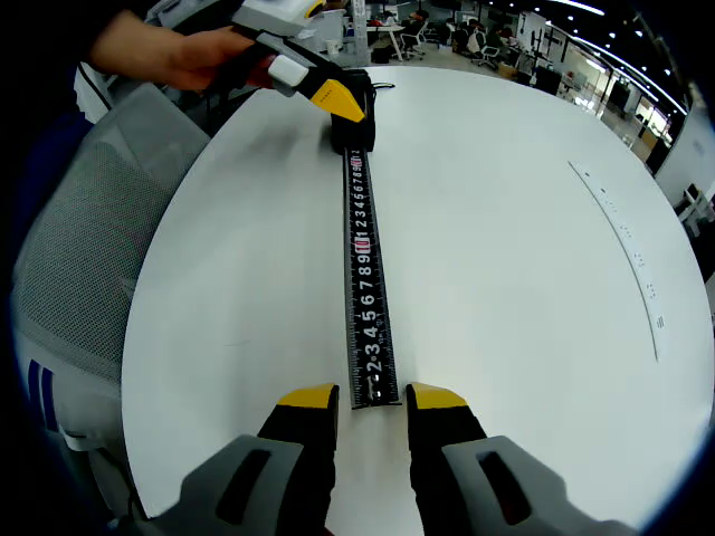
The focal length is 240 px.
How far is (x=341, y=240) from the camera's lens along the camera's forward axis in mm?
177

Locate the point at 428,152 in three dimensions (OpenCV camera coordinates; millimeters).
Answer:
(66, -131, 225)

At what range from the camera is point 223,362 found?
139mm

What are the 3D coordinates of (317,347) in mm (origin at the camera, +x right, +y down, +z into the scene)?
(-31, 46, 142)

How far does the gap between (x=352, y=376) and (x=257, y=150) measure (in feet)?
0.963

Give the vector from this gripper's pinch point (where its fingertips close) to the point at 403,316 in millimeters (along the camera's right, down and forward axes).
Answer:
(20, -35, 22)

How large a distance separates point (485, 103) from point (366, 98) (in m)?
0.284

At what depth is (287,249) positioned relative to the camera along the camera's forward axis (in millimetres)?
177

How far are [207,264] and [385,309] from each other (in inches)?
6.41

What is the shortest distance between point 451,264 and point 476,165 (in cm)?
13.2

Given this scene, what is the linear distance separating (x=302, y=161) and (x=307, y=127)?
86 mm

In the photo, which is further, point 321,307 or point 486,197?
point 486,197

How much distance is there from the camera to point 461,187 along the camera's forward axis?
19.8 centimetres

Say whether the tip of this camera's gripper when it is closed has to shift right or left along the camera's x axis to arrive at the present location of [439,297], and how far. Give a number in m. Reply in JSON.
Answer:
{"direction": "right", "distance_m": 0.044}

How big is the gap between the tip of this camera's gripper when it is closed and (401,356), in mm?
24

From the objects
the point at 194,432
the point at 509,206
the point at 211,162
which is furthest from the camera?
the point at 211,162

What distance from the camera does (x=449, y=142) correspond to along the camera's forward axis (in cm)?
23.5

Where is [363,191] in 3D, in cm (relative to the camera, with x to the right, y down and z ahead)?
(-0.2, -6.7, 18.4)

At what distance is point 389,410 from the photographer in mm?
121

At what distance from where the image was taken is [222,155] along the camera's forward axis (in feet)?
0.877

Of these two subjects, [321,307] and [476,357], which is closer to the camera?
[476,357]

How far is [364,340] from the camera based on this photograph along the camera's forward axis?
12.6 centimetres

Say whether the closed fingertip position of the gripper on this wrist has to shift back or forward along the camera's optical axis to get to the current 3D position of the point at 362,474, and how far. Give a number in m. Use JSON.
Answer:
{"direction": "back", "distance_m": 0.022}

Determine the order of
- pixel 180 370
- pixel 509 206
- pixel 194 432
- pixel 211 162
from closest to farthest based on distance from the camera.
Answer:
pixel 194 432, pixel 180 370, pixel 509 206, pixel 211 162

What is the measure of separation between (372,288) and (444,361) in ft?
0.207

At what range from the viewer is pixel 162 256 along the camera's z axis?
0.624 feet
